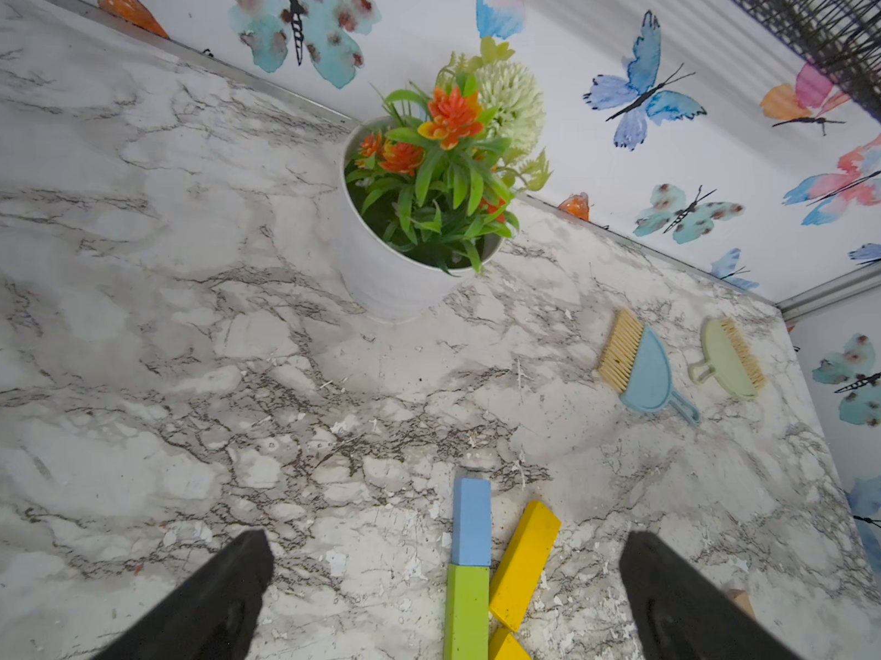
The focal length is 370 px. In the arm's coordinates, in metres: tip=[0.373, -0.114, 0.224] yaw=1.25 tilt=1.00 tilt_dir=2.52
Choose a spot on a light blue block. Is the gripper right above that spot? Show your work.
Light blue block: at (473, 523)
Spot straight below the gripper: (320, 537)
Gap right in the picture: about 0.115 m
Gap up in the picture: about 0.009 m
Picture right, in the arm's axes = (cos(yaw), sin(yaw)) = (cos(1.25), sin(1.25)) = (0.315, 0.949)
Picture up, in the arm's axes = (-sin(yaw), cos(yaw)) = (-0.949, 0.315)
Move = gap right * picture right + gap up * picture up = 0.115 * (0.315, 0.949) + 0.009 * (-0.949, 0.315) = (0.028, 0.112) m
Goal = tip + move = (0.373, -0.114) + (0.028, 0.112) = (0.401, -0.002) m
Distance to move = sqrt(0.028^2 + 0.112^2) = 0.115 m
Lined up (within 0.02 m)? 0.115 >= 0.02, so no
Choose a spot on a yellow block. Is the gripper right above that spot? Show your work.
Yellow block: at (513, 585)
Spot straight below the gripper: (320, 537)
Gap right in the picture: about 0.150 m
Gap up in the picture: about -0.032 m
Picture right, in the arm's axes = (cos(yaw), sin(yaw)) = (cos(1.25), sin(1.25)) = (0.315, 0.949)
Picture up, in the arm's axes = (-sin(yaw), cos(yaw)) = (-0.949, 0.315)
Move = gap right * picture right + gap up * picture up = 0.150 * (0.315, 0.949) + (-0.032) * (-0.949, 0.315) = (0.078, 0.132) m
Goal = tip + move = (0.373, -0.114) + (0.078, 0.132) = (0.451, 0.018) m
Distance to move = sqrt(0.078^2 + 0.132^2) = 0.153 m
Lined up (within 0.02 m)? 0.153 >= 0.02, so no
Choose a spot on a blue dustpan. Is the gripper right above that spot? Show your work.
Blue dustpan: at (649, 392)
Spot straight below the gripper: (320, 537)
Gap right in the picture: about 0.363 m
Gap up in the picture: about 0.146 m
Picture right, in the arm's axes = (cos(yaw), sin(yaw)) = (cos(1.25), sin(1.25)) = (0.315, 0.949)
Picture up, in the arm's axes = (-sin(yaw), cos(yaw)) = (-0.949, 0.315)
Move = gap right * picture right + gap up * picture up = 0.363 * (0.315, 0.949) + 0.146 * (-0.949, 0.315) = (-0.024, 0.390) m
Goal = tip + move = (0.373, -0.114) + (-0.024, 0.390) = (0.349, 0.276) m
Distance to move = sqrt((-0.024)^2 + 0.390^2) = 0.391 m
Lined up (within 0.02 m)? 0.391 >= 0.02, so no
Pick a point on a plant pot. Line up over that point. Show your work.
Plant pot: at (392, 285)
Spot straight below the gripper: (320, 537)
Gap right in the picture: about 0.016 m
Gap up in the picture: about 0.153 m
Picture right, in the arm's axes = (cos(yaw), sin(yaw)) = (cos(1.25), sin(1.25)) = (0.315, 0.949)
Picture up, in the arm's axes = (-sin(yaw), cos(yaw)) = (-0.949, 0.315)
Move = gap right * picture right + gap up * picture up = 0.016 * (0.315, 0.949) + 0.153 * (-0.949, 0.315) = (-0.140, 0.063) m
Goal = tip + move = (0.373, -0.114) + (-0.140, 0.063) = (0.233, -0.051) m
Distance to move = sqrt((-0.140)^2 + 0.063^2) = 0.154 m
Already lined up (within 0.02 m)? 0.154 >= 0.02, so no
